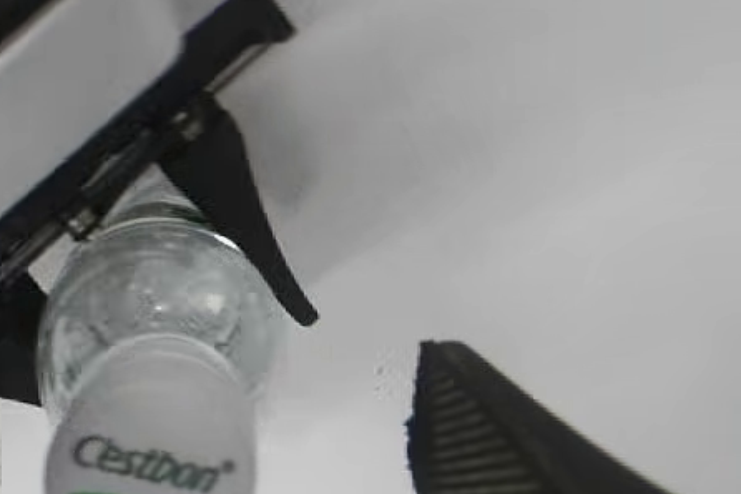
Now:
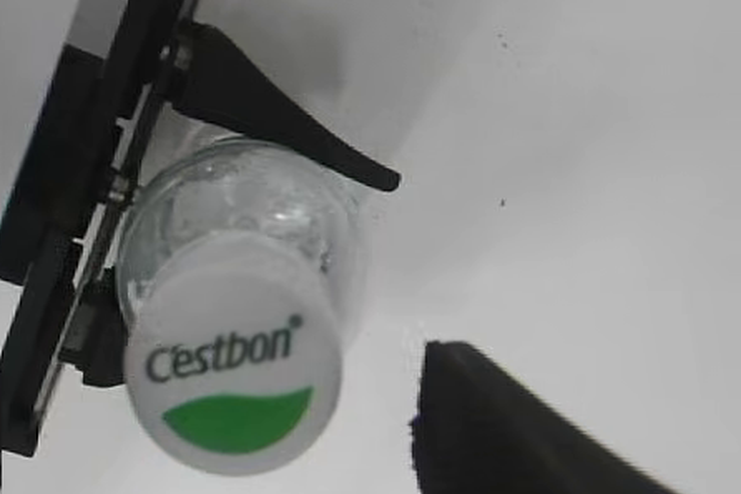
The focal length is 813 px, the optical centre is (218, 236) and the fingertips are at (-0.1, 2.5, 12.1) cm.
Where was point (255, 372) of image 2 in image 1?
out of view
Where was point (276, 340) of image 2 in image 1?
[203, 475]
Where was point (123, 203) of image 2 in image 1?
[79, 235]
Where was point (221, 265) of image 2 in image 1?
[182, 387]
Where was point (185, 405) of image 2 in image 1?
out of view
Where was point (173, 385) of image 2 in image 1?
[92, 473]
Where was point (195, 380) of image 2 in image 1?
[114, 477]
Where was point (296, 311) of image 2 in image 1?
[231, 458]
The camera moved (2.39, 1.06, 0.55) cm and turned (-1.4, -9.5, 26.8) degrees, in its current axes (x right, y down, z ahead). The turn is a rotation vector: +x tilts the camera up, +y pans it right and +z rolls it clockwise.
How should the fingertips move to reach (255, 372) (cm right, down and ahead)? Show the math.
In image 1: out of view, so can't triangulate
Depth by eye ≈ 11.2 cm
Right of the camera = (x − centre x) × depth ÷ focal length = (255 − 218) × 11.2 ÷ 813 = 0.5 cm
Down from the camera = (y − centre y) × depth ÷ focal length = (372 − 236) × 11.2 ÷ 813 = 1.9 cm
Offset = (right, down, depth) − fingertips = (0.5, 1.9, 11.2) − (-0.1, 2.5, 12.1) = (0.6, -0.6, -0.9) cm
Between the fingers? yes
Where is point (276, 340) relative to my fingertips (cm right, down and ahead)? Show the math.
In image 1: (203, 475)
Lens distortion: small
With the camera's turn undone = (203, 475) rotated by (1.4, 9.5, -26.8) degrees = (441, 409)
Shift in x = 441 − 276 = 165 px
Pixels from centre = 441 − 218 = 223 px
Depth = (focal length × move right − pixels from centre × move ahead) ÷ shift = (813 × 2.39 − 223 × 0.55) ÷ 165 = (1943.07 − 122.65) ÷ 165 = 1820.42 ÷ 165 = 11.0 cm
Right of the camera = (x − centre x) × depth ÷ focal length = (276 − 218) × 11.0 ÷ 813 = 0.8 cm
Down from the camera = (y − centre y) × depth ÷ focal length = (340 − 236) × 11.0 ÷ 813 = 1.4 cm
Offset = (right, down, depth) − fingertips = (0.8, 1.4, 11.0) − (-0.1, 2.5, 12.1) = (0.9, -1.1, -1.1) cm
Between the fingers? maybe
